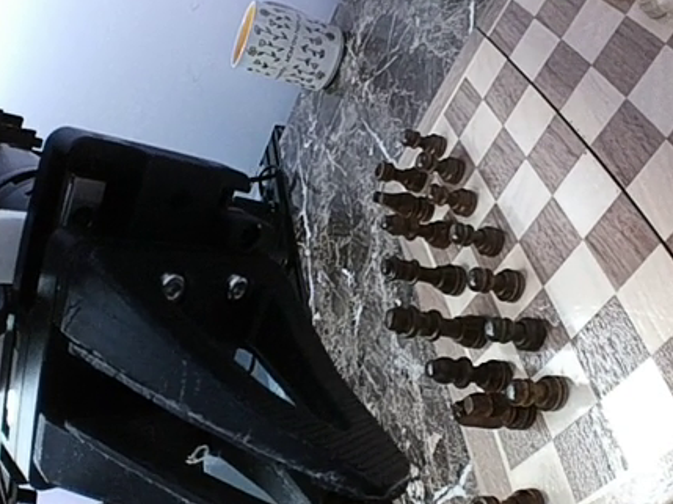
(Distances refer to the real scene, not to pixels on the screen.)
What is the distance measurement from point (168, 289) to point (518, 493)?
17.2 cm

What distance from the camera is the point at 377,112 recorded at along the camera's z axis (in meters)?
0.498

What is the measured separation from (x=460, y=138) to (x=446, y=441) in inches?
7.29

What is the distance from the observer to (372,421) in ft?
0.357

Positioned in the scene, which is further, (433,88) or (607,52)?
(433,88)

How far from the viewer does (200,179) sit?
137 millimetres

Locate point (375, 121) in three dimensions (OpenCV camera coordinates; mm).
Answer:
(37, -123, 498)

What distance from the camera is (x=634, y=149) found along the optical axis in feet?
0.633

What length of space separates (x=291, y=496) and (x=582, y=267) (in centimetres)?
16.0

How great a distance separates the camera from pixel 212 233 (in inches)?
5.66

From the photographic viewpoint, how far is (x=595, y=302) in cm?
20.1

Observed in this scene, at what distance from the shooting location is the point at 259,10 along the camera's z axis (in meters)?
0.579

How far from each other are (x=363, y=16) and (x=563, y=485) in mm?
544

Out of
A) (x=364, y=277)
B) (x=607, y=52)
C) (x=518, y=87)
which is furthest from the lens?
(x=364, y=277)

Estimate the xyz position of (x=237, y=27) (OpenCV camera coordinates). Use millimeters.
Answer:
(-146, -333, 743)

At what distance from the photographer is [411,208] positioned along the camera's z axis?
1.065 feet

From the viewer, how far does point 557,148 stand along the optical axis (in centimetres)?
23.7

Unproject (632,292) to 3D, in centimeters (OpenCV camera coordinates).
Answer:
(11.3, 1.5, 18.4)

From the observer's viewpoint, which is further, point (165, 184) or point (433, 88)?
point (433, 88)

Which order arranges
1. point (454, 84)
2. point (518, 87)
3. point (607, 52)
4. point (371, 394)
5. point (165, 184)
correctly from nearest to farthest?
point (165, 184) → point (607, 52) → point (518, 87) → point (454, 84) → point (371, 394)

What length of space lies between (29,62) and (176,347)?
2.643ft

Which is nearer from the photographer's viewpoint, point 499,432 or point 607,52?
point 607,52

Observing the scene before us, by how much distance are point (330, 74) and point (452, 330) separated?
45.5 cm
